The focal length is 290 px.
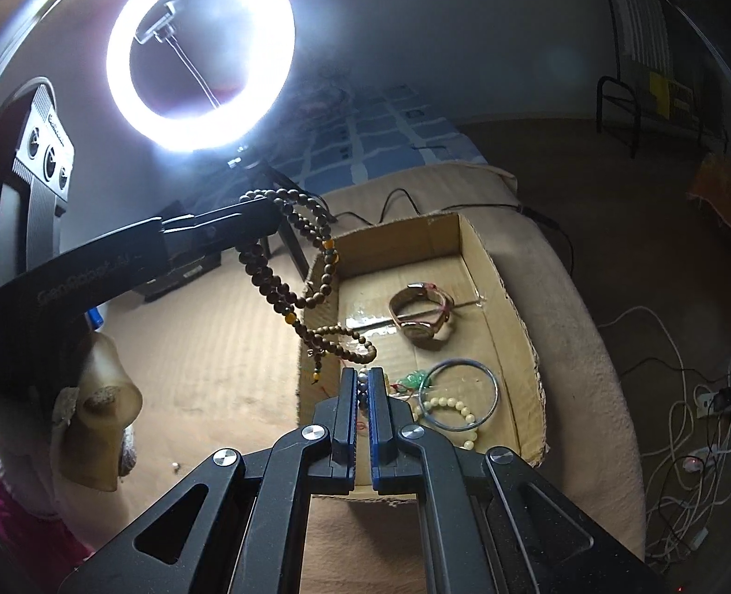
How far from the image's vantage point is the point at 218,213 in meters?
0.112

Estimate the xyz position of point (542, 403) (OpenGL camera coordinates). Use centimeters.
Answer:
(11.7, -7.0, -15.3)

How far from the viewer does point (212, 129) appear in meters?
0.263

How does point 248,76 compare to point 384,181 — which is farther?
point 384,181

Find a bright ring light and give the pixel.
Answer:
(200,72)

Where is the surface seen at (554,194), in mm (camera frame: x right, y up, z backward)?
(686, 375, -828)

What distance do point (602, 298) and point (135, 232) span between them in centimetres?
83.7

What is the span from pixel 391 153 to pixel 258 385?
1.824 feet

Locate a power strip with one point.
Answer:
[707, 398]

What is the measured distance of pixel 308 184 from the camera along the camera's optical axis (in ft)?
2.027

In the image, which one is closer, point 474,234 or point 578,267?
point 474,234

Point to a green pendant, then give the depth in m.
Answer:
[412, 380], 0.254 m

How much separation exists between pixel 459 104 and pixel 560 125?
61.6 centimetres

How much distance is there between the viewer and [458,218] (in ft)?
0.975

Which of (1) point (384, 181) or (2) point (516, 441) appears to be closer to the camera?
(2) point (516, 441)

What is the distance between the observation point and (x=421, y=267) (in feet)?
1.103

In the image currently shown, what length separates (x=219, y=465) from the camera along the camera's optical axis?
0.060m

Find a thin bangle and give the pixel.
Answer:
[479, 393]

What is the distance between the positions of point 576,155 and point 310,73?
118.9 centimetres

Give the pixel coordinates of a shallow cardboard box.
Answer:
(512, 300)

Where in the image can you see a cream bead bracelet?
[450,405]

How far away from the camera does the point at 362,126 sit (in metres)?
0.794

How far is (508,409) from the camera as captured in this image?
0.208m
